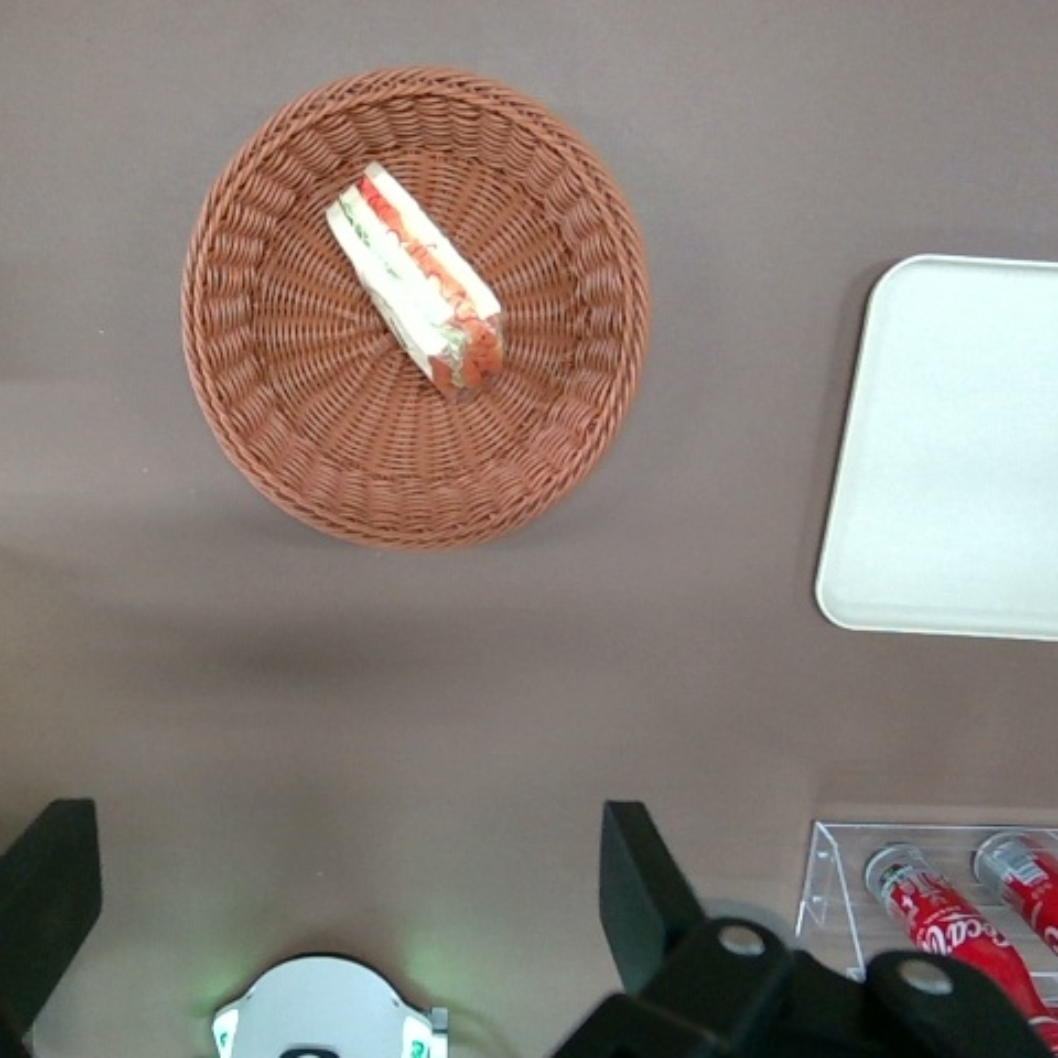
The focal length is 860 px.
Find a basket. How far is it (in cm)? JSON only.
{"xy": [314, 397], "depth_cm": 58.9}
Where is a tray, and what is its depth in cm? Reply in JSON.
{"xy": [975, 505], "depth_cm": 61.4}
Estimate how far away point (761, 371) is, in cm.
59.2
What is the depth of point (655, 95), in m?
0.548
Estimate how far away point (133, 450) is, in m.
0.613
